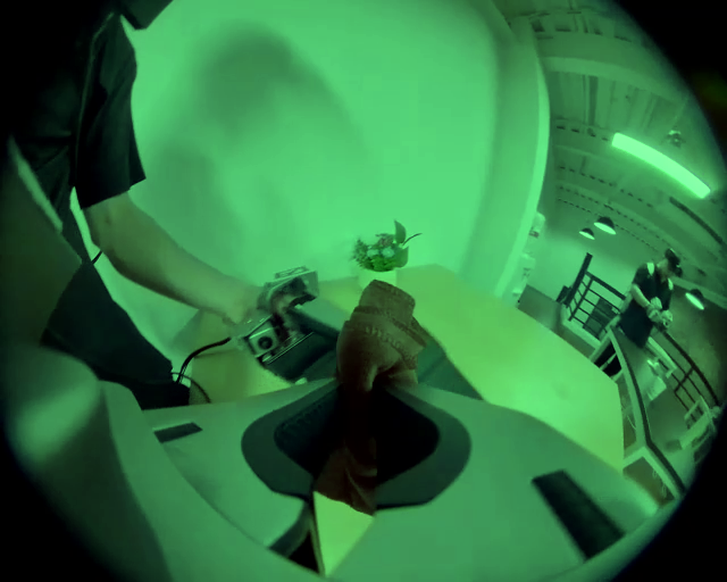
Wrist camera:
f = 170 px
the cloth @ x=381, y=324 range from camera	10.1 centimeters
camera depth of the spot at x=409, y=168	53.8 centimeters
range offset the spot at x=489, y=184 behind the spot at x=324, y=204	43.1 centimeters
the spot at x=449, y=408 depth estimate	6.2 centimeters
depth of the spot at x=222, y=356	27.0 centimeters
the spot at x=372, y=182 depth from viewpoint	49.4 centimeters
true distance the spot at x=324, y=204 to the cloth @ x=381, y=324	45.7 centimeters
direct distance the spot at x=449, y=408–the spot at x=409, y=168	69.6 centimeters
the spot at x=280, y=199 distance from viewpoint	38.3 centimeters
